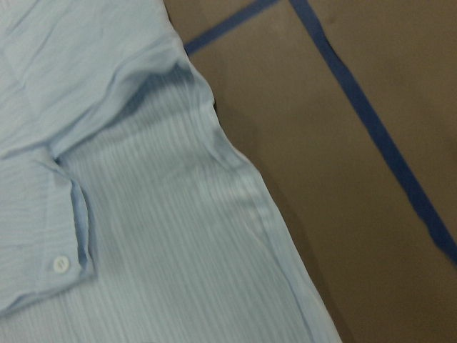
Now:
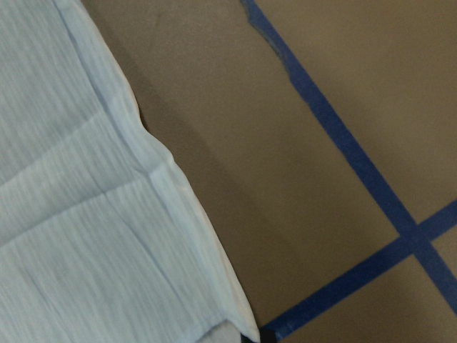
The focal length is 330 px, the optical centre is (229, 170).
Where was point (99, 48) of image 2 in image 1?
out of view
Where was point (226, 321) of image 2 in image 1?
out of view
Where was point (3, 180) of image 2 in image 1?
out of view
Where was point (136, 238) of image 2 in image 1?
out of view
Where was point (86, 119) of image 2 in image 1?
out of view
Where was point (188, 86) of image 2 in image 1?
out of view
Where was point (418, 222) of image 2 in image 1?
out of view
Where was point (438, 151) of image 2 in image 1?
out of view
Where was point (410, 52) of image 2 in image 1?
out of view
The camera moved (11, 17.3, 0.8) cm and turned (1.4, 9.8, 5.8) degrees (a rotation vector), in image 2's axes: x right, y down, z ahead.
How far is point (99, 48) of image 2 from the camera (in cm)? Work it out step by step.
Match in image 1: out of view, so can't triangulate
Estimated depth ≈ 18.8 cm
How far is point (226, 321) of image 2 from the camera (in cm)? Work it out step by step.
Match in image 1: out of view, so can't triangulate
Estimated depth ≈ 16.4 cm
